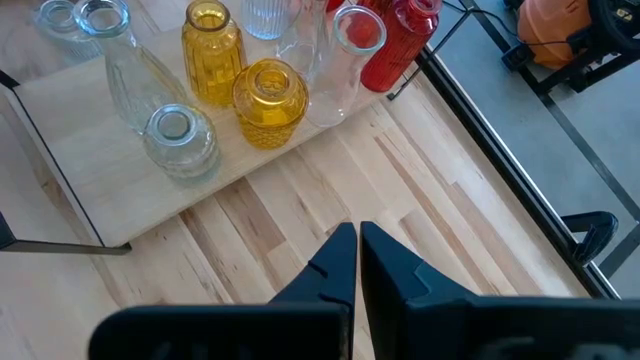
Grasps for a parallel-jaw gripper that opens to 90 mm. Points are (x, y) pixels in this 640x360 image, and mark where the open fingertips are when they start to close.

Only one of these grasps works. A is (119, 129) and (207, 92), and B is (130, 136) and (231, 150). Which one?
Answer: B

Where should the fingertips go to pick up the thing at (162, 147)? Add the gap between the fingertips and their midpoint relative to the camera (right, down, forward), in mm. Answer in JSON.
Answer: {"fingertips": [[137, 165], [226, 126]], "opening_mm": 83, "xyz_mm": [-128, -32, 292]}

